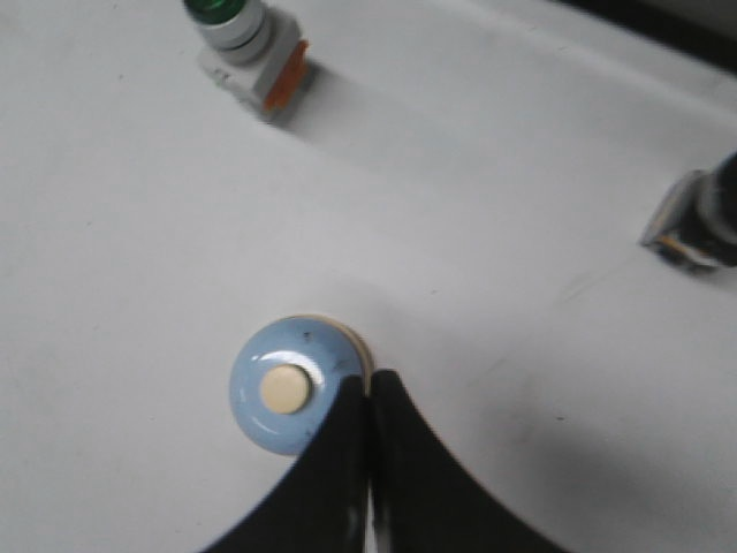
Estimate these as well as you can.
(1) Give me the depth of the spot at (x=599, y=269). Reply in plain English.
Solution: Relative to the camera, the spot at (x=599, y=269) sits at a depth of 0.260 m.
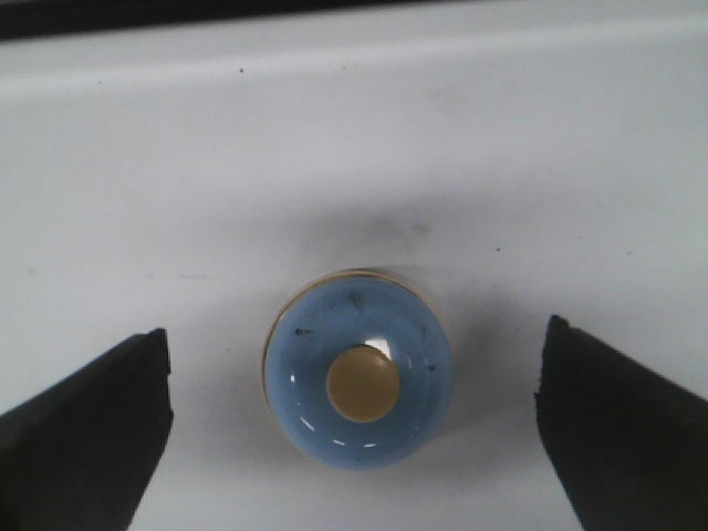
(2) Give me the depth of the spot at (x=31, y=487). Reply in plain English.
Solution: Relative to the camera, the spot at (x=31, y=487) sits at a depth of 0.064 m.
